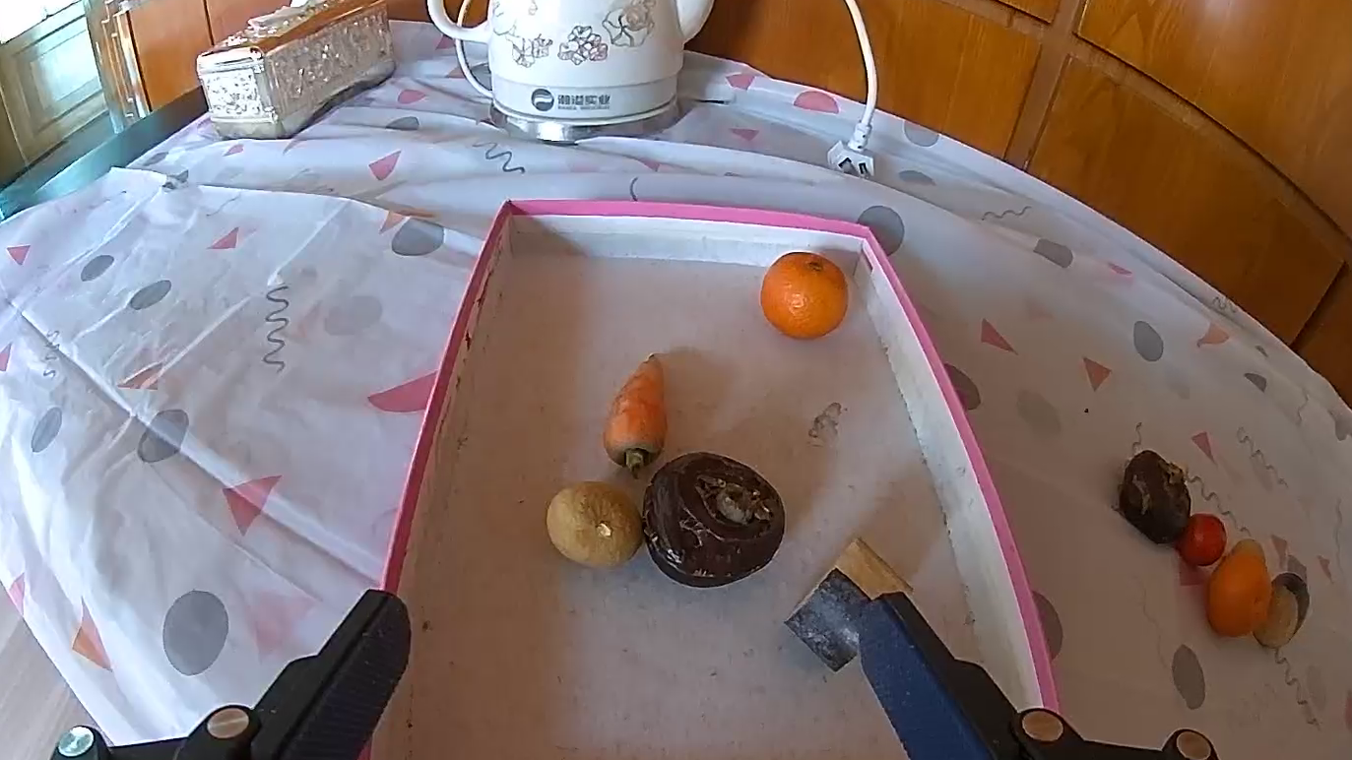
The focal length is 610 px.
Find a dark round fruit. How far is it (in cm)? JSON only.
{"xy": [712, 519], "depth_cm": 17.7}
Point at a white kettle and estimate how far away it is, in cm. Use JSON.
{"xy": [591, 17], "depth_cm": 33.9}
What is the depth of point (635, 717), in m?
0.16
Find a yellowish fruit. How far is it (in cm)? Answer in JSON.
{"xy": [591, 523], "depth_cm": 17.6}
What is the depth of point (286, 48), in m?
0.39
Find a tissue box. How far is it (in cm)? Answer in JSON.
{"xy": [269, 79], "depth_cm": 38.9}
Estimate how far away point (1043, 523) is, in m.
0.21
